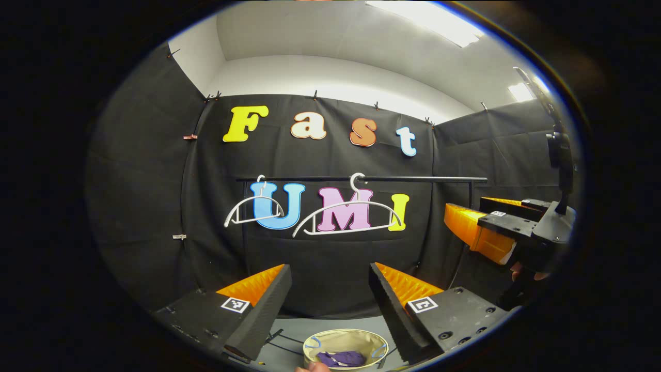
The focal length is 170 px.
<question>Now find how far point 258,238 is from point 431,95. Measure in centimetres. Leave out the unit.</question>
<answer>234.6</answer>
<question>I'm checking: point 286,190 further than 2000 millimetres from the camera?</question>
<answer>nope</answer>
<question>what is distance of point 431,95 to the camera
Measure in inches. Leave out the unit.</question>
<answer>54.6</answer>
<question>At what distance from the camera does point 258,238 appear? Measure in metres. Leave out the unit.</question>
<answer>0.909</answer>
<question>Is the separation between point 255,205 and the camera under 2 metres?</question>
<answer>yep</answer>
